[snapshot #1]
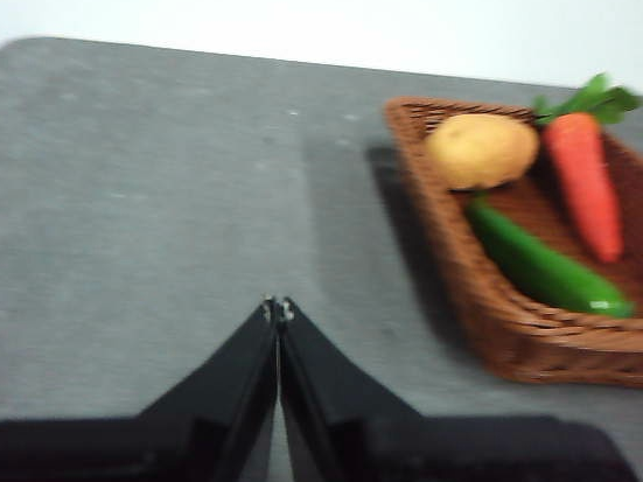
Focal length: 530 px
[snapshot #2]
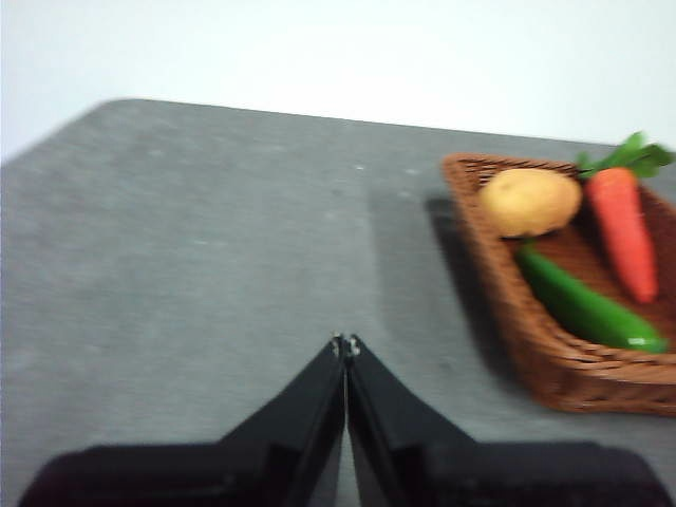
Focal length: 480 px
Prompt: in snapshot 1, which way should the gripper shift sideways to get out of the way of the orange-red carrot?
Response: left

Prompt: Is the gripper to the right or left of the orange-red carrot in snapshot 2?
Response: left

